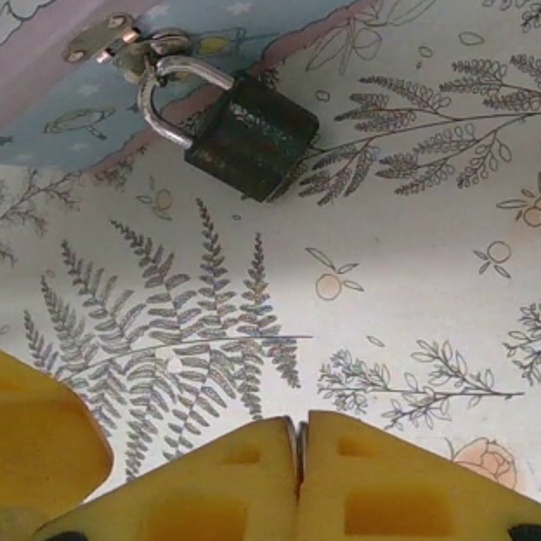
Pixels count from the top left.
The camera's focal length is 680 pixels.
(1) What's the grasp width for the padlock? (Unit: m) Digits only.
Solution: 0.031
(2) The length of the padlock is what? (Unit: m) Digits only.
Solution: 0.051
